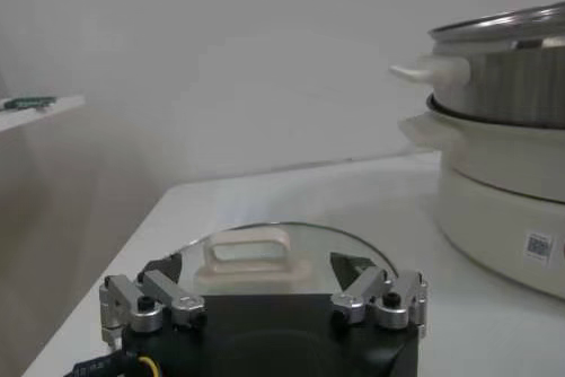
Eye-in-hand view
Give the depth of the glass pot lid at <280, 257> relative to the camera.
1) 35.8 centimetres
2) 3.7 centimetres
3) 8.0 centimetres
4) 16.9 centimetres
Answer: 1
